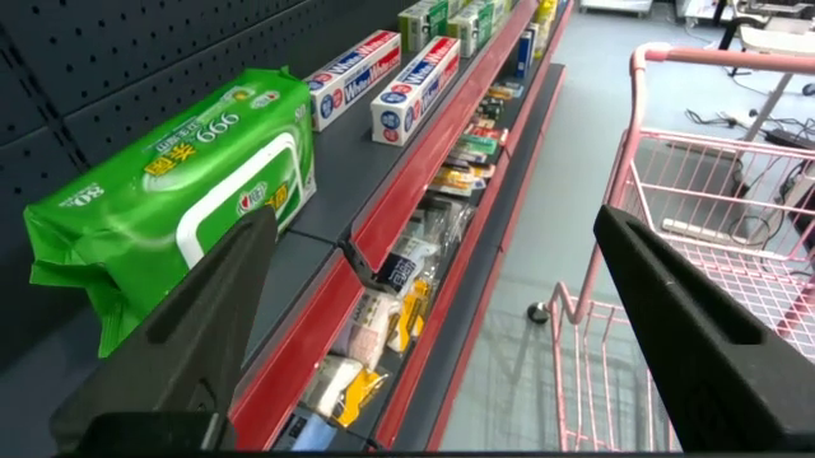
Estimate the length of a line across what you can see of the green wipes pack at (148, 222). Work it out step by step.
Real span ≈ 18.8 cm
Edge pixels: (61, 285), (308, 108)
Apparent span = sqrt((308 - 61)^2 + (285 - 108)^2) = 304 px
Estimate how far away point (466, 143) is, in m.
1.18
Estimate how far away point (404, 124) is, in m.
0.42
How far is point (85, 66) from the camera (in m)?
0.42
